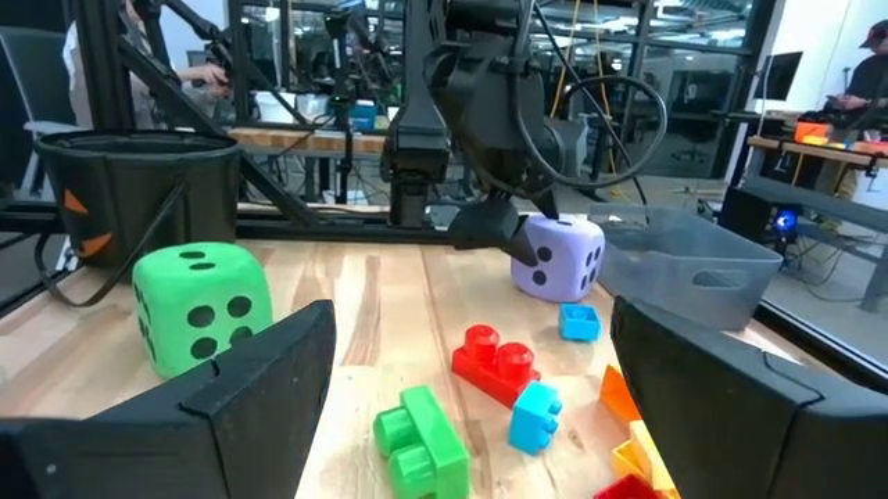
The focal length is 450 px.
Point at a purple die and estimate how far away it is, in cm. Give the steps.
Position in the image: (557, 282)
Edge pixels: (543, 298), (573, 217)
Size in the image = sqrt((573 - 543)^2 + (298 - 217)^2) = 86 px
Real size ≈ 9.4 cm
Depth = focal length * real size / size in the image = 450 * 9.4 / 86 = 49.2 cm
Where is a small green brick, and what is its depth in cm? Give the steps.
Position in the image: (421, 445)
Edge pixels: (388, 461), (457, 435)
Size in the image = sqrt((457 - 388)^2 + (461 - 435)^2) = 74 px
Real size ≈ 4.1 cm
Depth = focal length * real size / size in the image = 450 * 4.1 / 74 = 24.9 cm
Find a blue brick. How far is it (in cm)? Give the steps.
Position in the image: (534, 410)
Edge pixels: (519, 449), (550, 387)
Size in the image = sqrt((550 - 519)^2 + (449 - 387)^2) = 69 px
Real size ≈ 4.4 cm
Depth = focal length * real size / size in the image = 450 * 4.4 / 69 = 28.7 cm
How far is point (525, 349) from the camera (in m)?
0.332
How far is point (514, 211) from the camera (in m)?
0.418
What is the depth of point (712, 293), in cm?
42.0
